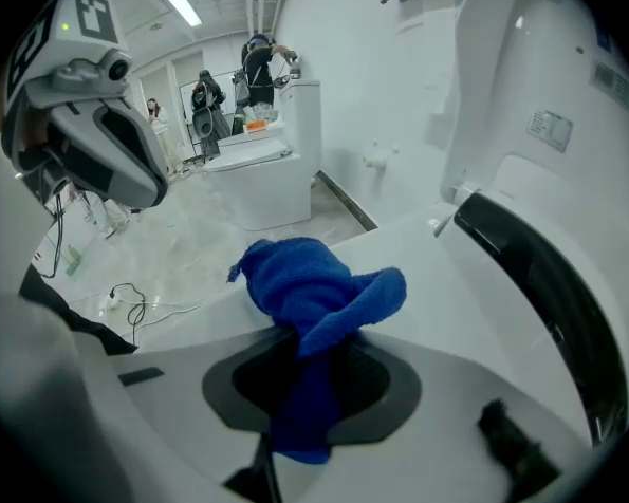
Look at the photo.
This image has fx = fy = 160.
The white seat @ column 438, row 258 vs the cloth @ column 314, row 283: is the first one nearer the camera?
No.
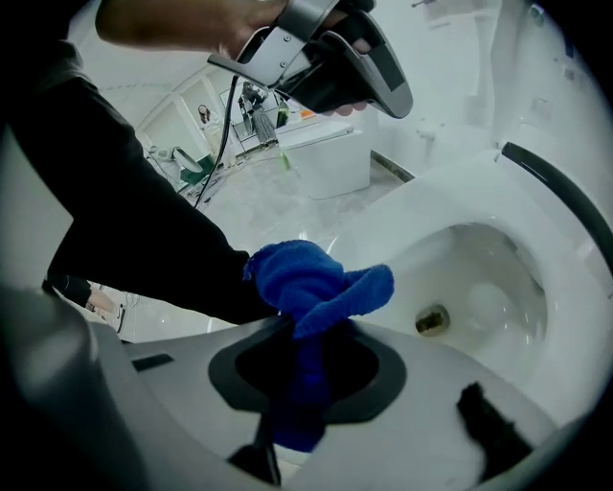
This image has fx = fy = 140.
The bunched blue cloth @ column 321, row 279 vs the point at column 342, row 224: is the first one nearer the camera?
Yes.
